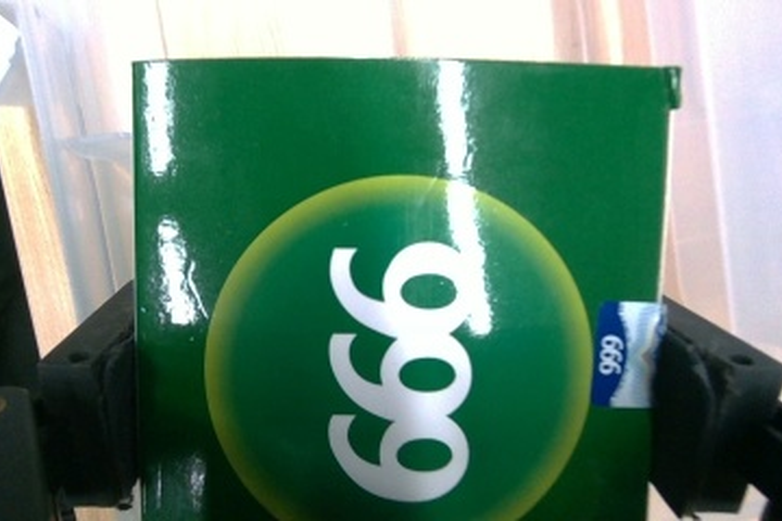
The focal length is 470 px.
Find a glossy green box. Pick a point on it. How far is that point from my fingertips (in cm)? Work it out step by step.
Where the fingertips would meet: at (373, 287), depth: about 11.2 cm
Glossy green box: at (398, 209), depth: about 6.5 cm
Forward = object depth - fingertip depth = 6.5 - 11.2 = -4.7 cm
Right of the fingertips: about 0.0 cm
Down from the fingertips: about -1.4 cm
Total distance = sqrt(forward^2 + right^2 + down^2) = sqrt((-4.7)^2 + 0.0^2 + (-1.4)^2) = 4.9 cm
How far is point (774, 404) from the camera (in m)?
0.06
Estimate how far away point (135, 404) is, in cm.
7.0
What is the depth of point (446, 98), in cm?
6.3
